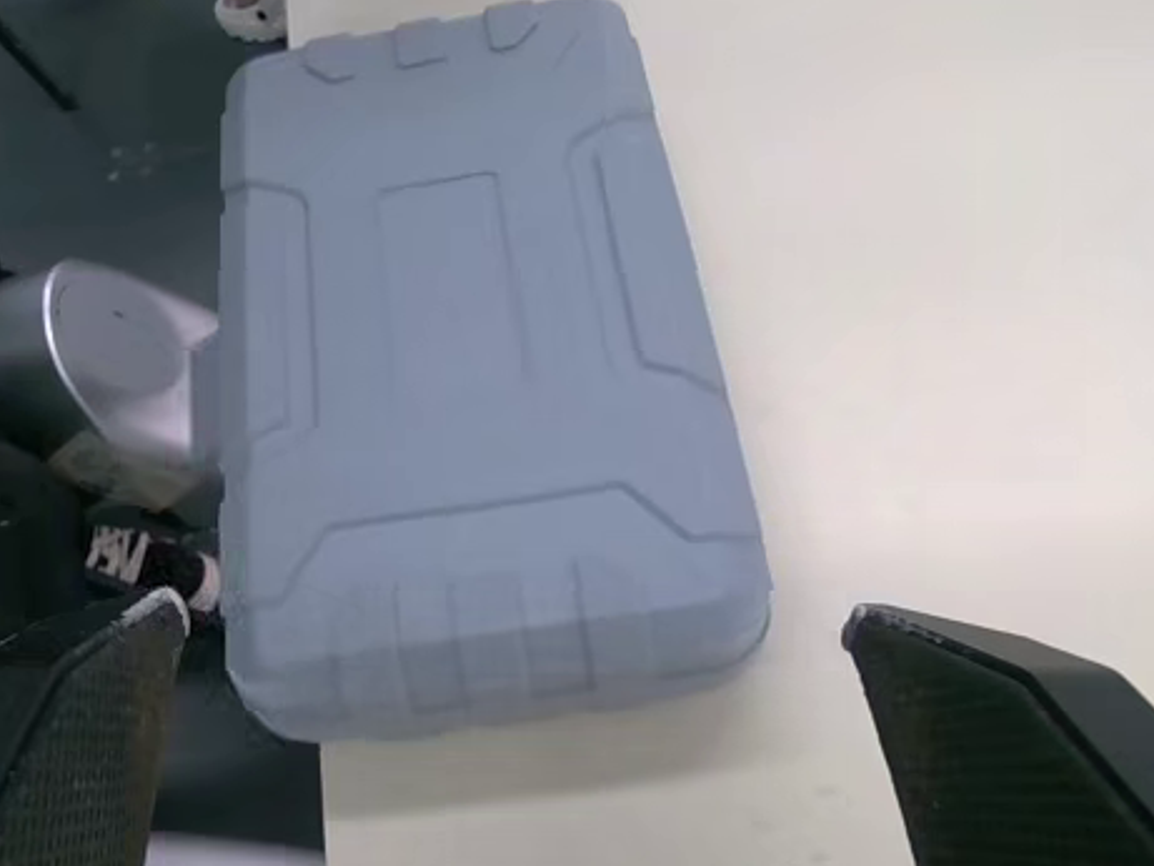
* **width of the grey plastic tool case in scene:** 11.2 cm
